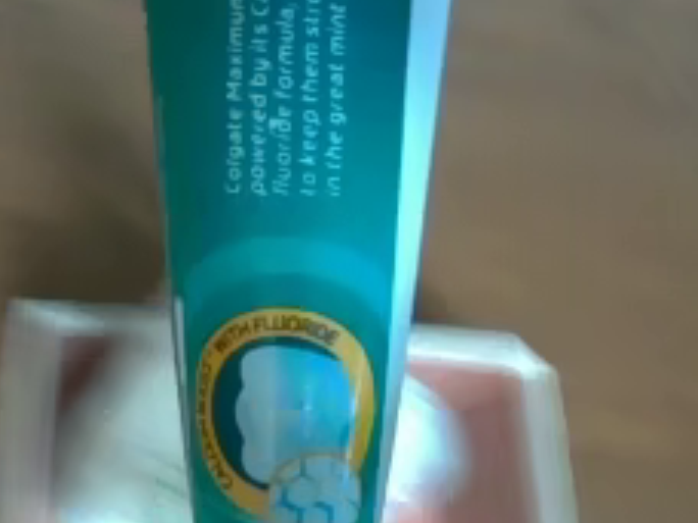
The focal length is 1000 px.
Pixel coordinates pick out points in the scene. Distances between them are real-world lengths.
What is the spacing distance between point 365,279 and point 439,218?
0.440 metres

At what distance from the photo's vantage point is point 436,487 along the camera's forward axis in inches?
16.96

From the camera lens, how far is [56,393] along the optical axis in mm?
322

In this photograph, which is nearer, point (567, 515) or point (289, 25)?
point (289, 25)

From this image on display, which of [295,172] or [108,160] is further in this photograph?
[108,160]

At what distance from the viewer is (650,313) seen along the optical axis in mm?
537

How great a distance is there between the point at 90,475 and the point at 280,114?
24.8 centimetres

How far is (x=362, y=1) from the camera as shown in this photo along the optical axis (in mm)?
62

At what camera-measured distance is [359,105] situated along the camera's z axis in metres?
0.064

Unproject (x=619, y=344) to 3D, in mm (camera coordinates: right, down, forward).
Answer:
(136, 42, 522)

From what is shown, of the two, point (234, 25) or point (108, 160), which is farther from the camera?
point (108, 160)

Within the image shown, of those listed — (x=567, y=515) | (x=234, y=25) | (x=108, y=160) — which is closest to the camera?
(x=234, y=25)

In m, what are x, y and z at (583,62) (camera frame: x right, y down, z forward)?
(0.132, -0.114, 0.585)

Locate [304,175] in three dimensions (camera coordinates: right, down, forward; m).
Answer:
(-0.003, -0.006, 0.065)

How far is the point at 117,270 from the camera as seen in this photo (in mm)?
426

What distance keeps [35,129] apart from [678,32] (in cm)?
39.8

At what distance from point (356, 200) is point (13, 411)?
0.352 meters

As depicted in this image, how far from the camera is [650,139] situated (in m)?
0.584

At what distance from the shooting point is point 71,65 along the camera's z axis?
0.453m

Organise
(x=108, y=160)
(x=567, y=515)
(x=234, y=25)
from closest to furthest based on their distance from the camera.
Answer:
(x=234, y=25) < (x=108, y=160) < (x=567, y=515)

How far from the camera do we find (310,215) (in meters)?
0.066
